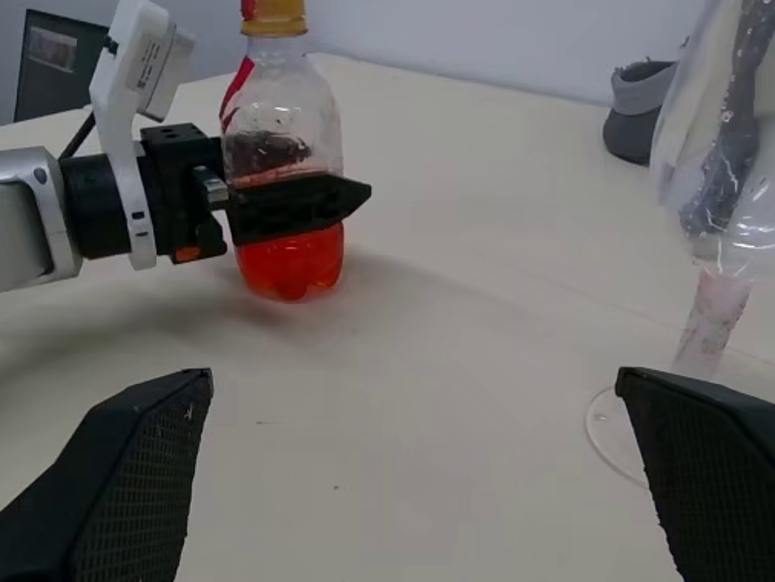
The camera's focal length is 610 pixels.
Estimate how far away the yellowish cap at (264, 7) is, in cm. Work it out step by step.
True span ≈ 2.9 cm
Edges: (243, 7), (304, 7)
Span in the image = 304 − 243 = 61 px
Distance from the camera = focal length × true span / span in the image = 610 × 2.9 / 61 = 29.0 cm
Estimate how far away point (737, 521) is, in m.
0.072
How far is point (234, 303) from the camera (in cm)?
36.5
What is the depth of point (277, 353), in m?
0.324
